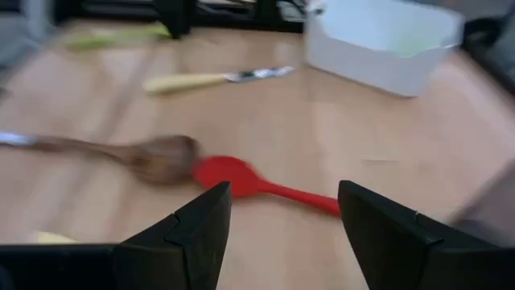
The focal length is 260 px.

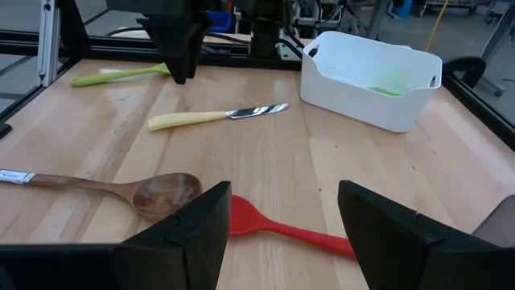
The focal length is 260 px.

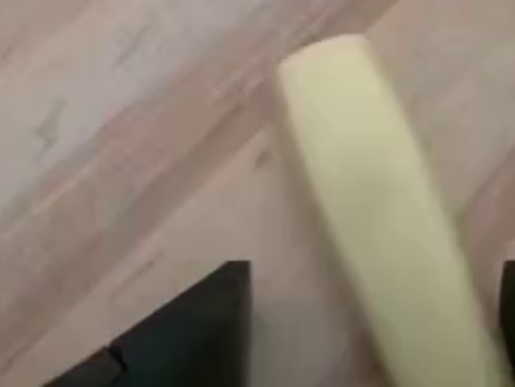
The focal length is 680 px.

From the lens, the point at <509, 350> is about 4.0 inches away.
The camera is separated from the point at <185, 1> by 5.4 inches.
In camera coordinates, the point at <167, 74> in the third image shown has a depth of 5.1 inches.
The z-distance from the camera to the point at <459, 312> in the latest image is 3.9 inches.
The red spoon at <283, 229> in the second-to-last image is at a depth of 9.8 inches.
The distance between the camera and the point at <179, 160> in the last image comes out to 4.8 inches.
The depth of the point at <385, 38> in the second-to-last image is 119.9 inches.
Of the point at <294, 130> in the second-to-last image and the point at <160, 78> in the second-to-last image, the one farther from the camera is the point at <160, 78> in the second-to-last image.
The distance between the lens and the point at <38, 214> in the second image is 10.0 inches.
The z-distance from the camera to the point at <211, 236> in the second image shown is 3.0 inches.
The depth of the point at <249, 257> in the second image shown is 9.3 inches.
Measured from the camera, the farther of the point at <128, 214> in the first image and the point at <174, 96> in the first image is the point at <174, 96> in the first image.
